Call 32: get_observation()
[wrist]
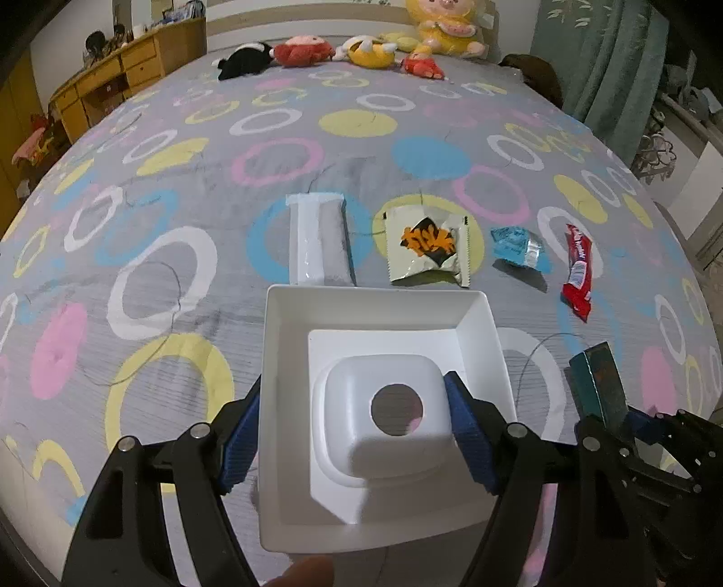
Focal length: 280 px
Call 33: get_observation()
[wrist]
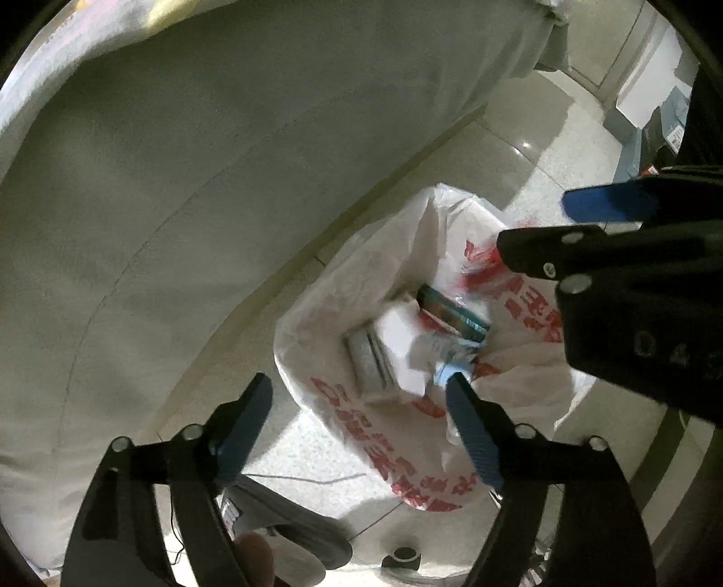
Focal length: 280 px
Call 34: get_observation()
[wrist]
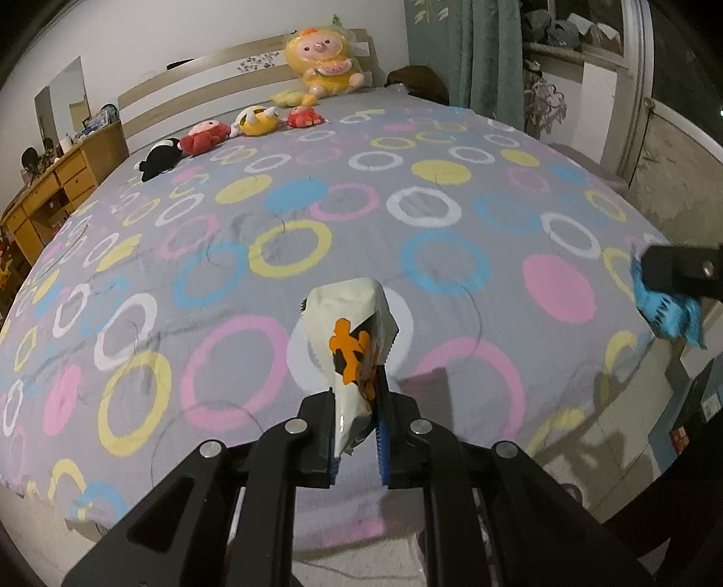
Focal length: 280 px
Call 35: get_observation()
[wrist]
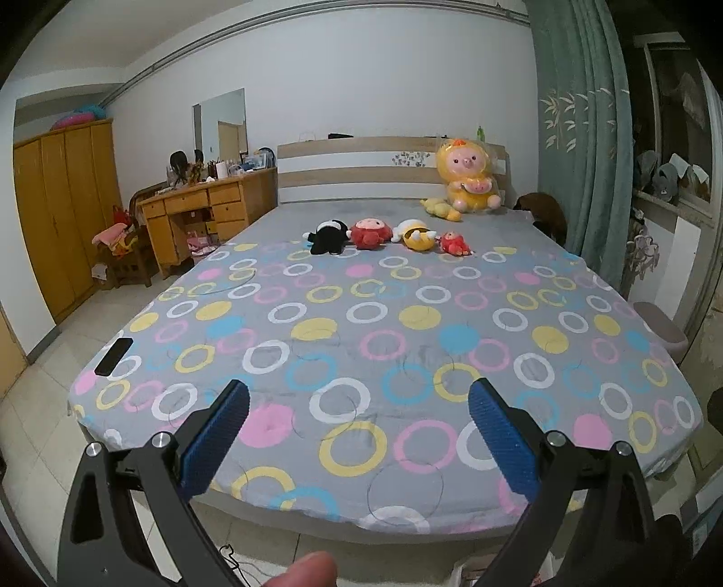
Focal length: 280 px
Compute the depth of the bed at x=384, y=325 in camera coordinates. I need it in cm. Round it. 68
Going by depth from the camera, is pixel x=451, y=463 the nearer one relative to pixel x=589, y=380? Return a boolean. True
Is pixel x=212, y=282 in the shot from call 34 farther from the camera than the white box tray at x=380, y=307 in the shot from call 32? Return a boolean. True
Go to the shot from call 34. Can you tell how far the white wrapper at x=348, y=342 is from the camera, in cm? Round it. 9
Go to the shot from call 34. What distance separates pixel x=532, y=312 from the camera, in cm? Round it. 22
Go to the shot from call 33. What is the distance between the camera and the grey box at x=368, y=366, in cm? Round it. 36
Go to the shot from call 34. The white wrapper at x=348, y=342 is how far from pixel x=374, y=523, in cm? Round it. 14
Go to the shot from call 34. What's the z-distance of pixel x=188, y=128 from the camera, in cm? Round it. 130
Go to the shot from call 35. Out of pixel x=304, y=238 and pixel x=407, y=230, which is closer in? pixel x=407, y=230
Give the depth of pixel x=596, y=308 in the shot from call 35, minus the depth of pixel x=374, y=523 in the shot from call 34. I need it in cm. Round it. 53
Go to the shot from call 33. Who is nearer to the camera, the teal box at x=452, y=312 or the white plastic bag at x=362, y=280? white plastic bag
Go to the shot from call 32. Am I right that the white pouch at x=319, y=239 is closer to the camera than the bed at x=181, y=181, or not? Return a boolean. True
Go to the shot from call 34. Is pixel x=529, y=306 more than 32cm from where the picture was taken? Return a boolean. False
